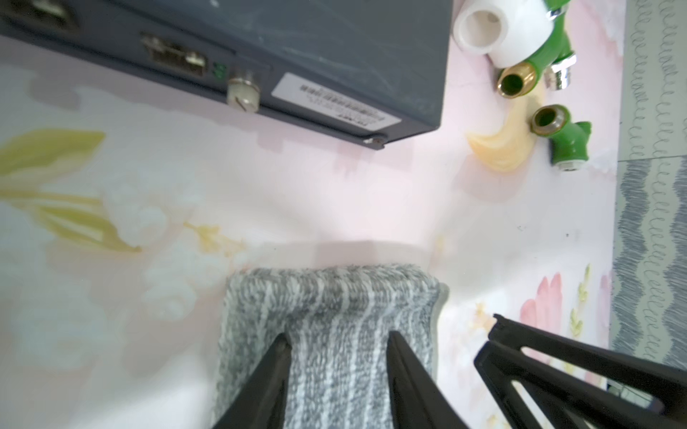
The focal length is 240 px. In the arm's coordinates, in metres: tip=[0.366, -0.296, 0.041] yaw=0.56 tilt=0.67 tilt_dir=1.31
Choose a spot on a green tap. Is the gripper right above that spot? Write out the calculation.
Green tap: at (569, 134)
Where the gripper would land: (325, 329)
Offset right in the picture ≈ 0.250 m
Offset up in the picture ≈ 0.110 m
Picture right, in the arm's axes = (cos(yaw), sin(yaw)) = (cos(0.56), sin(0.56)) = (0.847, 0.531)
Picture up, in the arm's axes = (-sin(yaw), cos(yaw)) = (-0.531, 0.847)
Move = offset right * picture right + offset up * picture up = 0.250 * (0.847, 0.531) + 0.110 * (-0.531, 0.847) = (0.153, 0.226) m
Goal = tip + move = (0.366, -0.296) + (0.153, 0.226) = (0.519, -0.070) m
Distance to move = sqrt(0.153^2 + 0.226^2) = 0.273 m
Lined up (within 0.02 m)? 0.273 >= 0.02, so no
